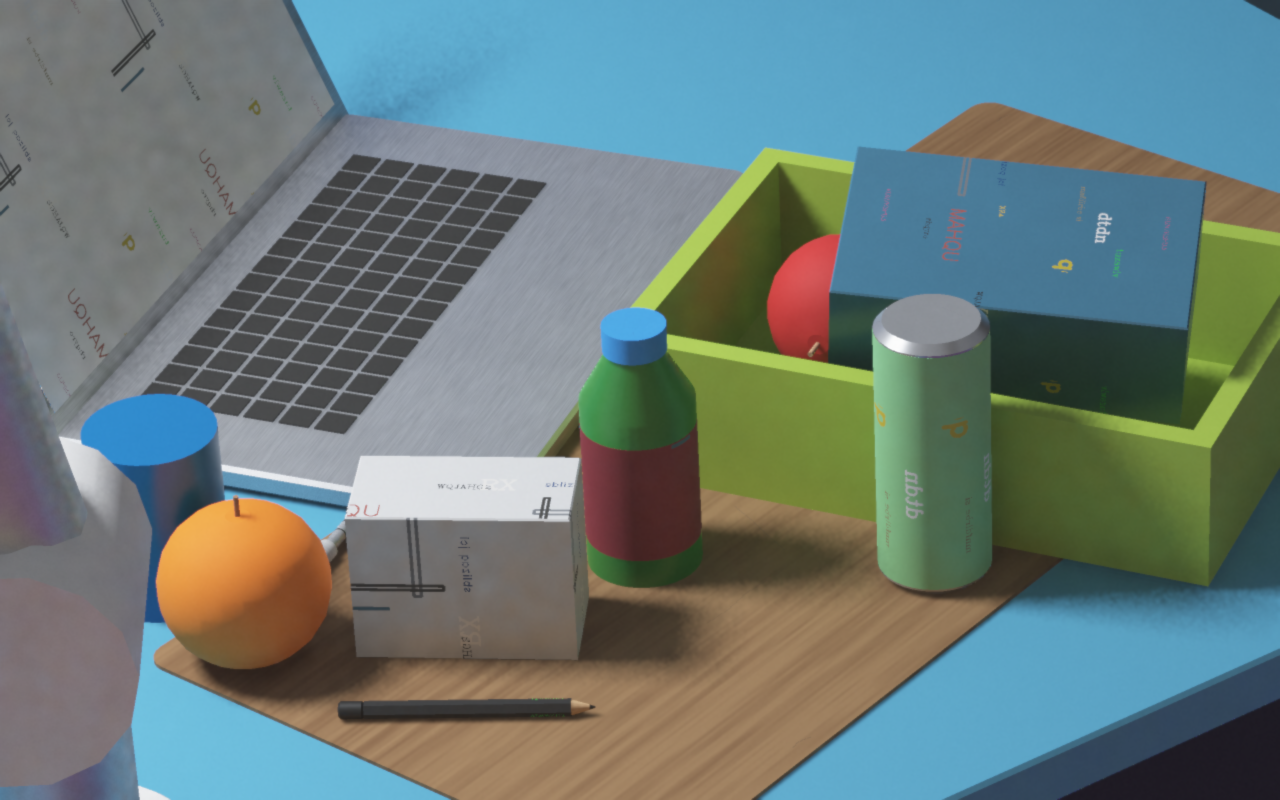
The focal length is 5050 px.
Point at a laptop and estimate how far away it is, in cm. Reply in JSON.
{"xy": [303, 245], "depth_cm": 261.0}
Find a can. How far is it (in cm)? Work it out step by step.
Position in the image: (933, 443)
Opposite edges: (930, 294), (936, 593)
Apparent size = √((936 - 930)² + (593 - 294)²) = 299 px
Real size ≈ 14.0 cm
Distance from the camera = focal length · real size / apparent size = 5050 · 14.0 / 299 = 236.5 cm
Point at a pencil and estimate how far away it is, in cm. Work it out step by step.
Position in the image: (461, 708)
Opposite edges: (338, 710), (595, 707)
Apparent size = √((595 - 338)² + (710 - 707)²) = 257 px
Real size ≈ 11.5 cm
Distance from the camera = focal length · real size / apparent size = 5050 · 11.5 / 257 = 226.0 cm
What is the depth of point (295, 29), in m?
2.709
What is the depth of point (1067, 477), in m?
2.325
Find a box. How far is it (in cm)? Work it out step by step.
Position in the image: (468, 557)
Opposite edges: (348, 556), (586, 559)
Apparent size = √((586 - 348)² + (559 - 556)²) = 238 px
Real size ≈ 10.9 cm
Distance from the camera = focal length · real size / apparent size = 5050 · 10.9 / 238 = 231.3 cm
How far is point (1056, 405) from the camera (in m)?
2.322
